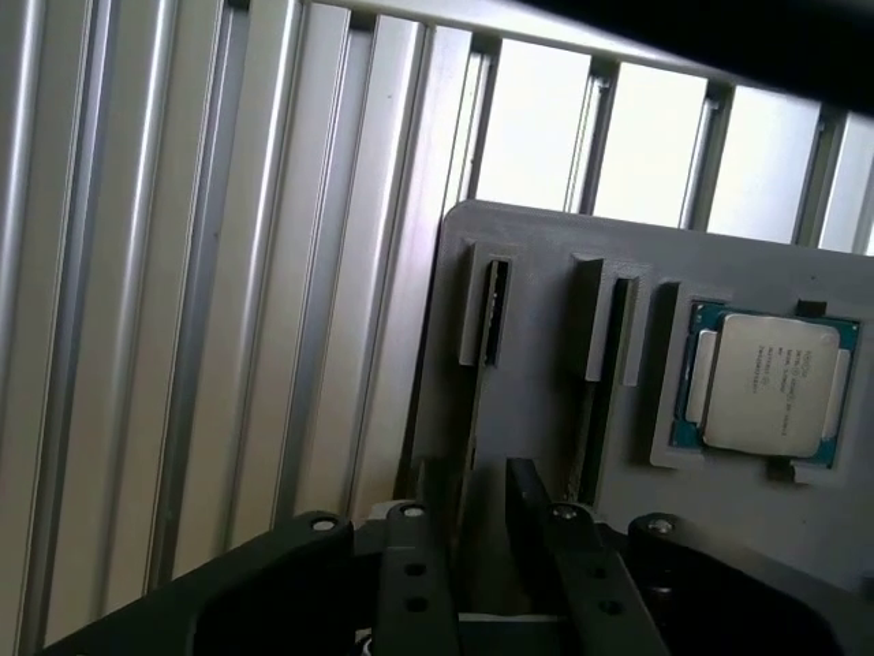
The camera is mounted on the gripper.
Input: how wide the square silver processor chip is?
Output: 38 mm wide.
